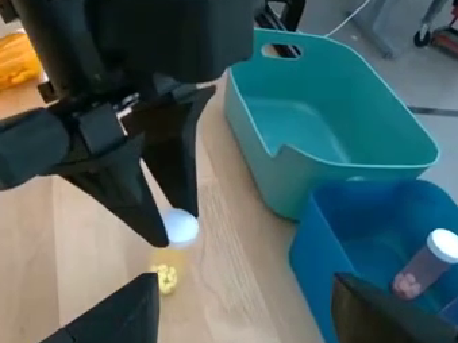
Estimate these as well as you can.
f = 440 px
Input: Which horizontal direction does the orange bottle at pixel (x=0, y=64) take toward the blue bin at pixel (x=369, y=220) in this image, right or left?
Output: right
Input: Which way, right or left, must a person slide the teal bin at pixel (x=324, y=124) in this image to put it in line with the gripper?
Output: left
